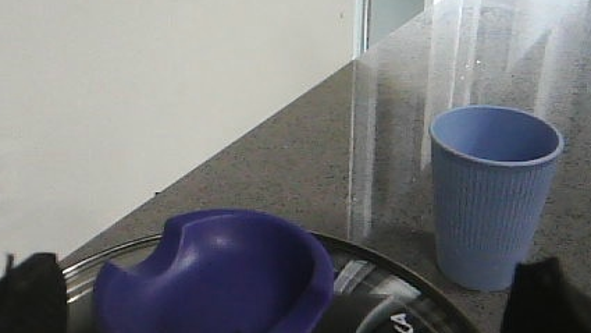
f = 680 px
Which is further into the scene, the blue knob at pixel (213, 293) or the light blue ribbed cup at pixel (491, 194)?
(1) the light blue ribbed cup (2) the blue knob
(1)
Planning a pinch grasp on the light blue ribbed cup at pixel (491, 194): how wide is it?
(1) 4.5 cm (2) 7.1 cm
(2)
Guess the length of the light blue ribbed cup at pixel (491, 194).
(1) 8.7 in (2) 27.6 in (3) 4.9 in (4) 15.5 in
(3)
